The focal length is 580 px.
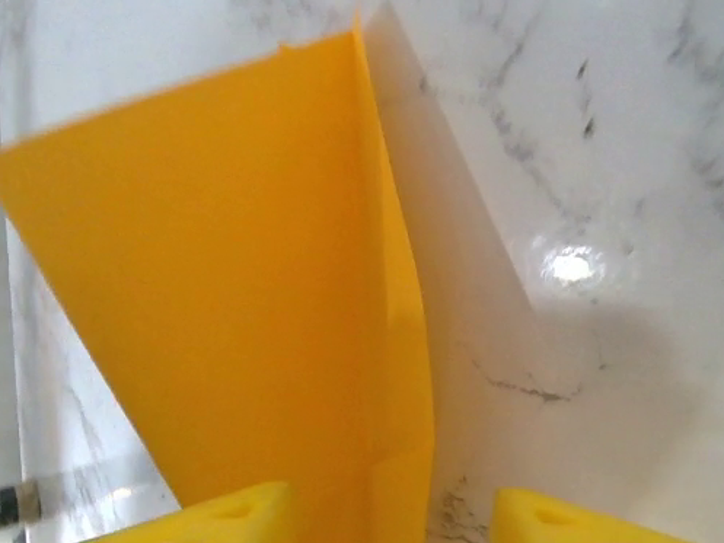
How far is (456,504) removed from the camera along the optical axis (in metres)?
0.125

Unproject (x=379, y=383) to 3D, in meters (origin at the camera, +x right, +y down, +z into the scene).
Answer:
(0.004, 0.026, 0.134)

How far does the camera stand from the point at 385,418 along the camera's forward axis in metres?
0.133

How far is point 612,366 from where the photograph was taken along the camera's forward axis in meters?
0.096

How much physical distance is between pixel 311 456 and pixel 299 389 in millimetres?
17

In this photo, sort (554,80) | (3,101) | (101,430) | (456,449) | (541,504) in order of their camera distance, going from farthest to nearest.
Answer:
1. (3,101)
2. (101,430)
3. (456,449)
4. (554,80)
5. (541,504)

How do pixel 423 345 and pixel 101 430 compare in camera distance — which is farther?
pixel 101 430

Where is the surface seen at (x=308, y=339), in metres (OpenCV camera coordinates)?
(-0.013, 0.016, 0.137)

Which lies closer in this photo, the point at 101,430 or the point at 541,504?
the point at 541,504

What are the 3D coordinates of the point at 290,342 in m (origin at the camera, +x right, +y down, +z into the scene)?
(-0.017, 0.017, 0.136)

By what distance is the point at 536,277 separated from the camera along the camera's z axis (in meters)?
0.107

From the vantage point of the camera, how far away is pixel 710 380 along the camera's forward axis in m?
0.084

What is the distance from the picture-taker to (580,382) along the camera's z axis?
10.1 centimetres

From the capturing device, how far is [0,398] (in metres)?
0.603

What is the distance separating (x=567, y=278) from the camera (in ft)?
0.335

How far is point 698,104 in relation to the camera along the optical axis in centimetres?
8.4

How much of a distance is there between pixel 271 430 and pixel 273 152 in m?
0.065

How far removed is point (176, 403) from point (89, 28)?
0.263 meters

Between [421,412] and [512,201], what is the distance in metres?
0.052

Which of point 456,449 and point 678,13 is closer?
point 678,13

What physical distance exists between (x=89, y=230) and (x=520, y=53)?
0.322 ft

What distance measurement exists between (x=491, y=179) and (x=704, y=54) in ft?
0.139

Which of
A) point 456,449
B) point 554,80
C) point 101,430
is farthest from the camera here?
point 101,430
